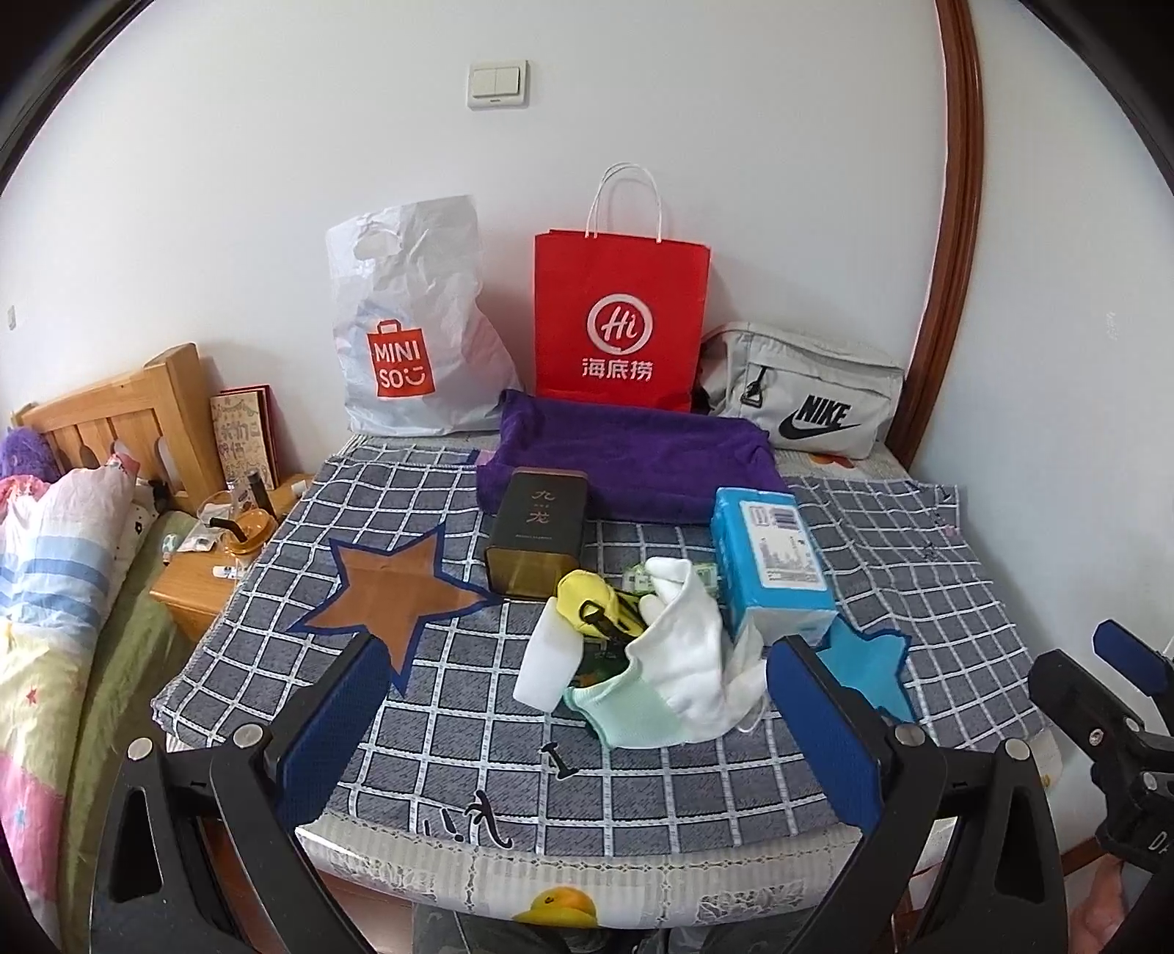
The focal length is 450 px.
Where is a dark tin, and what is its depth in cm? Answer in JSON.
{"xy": [540, 529], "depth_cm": 38.4}
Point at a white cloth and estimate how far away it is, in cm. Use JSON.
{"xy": [689, 639], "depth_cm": 29.4}
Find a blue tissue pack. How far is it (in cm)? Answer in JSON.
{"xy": [770, 558], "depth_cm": 37.5}
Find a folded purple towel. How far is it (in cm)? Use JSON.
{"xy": [630, 463], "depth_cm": 58.0}
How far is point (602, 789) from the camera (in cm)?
26.8
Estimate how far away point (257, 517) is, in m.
0.516
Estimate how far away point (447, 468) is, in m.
0.556
